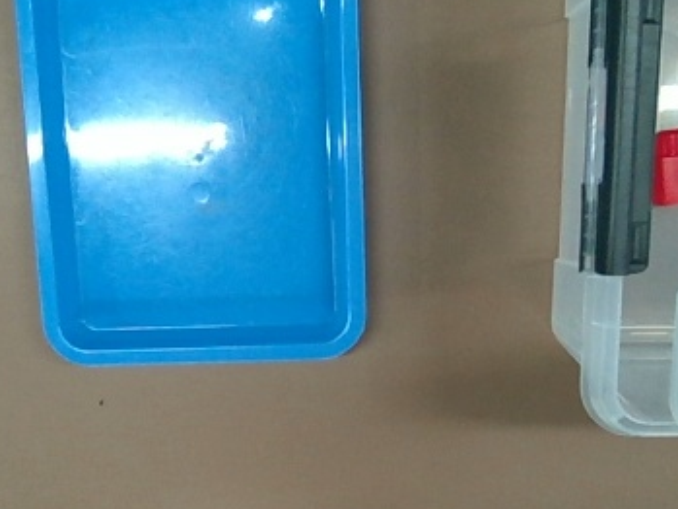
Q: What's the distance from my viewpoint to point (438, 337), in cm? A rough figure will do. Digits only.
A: 63
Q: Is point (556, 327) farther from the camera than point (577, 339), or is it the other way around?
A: point (556, 327)
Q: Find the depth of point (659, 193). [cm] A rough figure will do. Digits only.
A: 59
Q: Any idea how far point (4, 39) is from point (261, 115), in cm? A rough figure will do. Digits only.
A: 22
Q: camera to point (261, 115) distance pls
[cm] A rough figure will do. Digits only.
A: 62
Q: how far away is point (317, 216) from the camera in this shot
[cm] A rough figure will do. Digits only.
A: 62
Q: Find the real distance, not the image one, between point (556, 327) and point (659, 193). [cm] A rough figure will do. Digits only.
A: 13
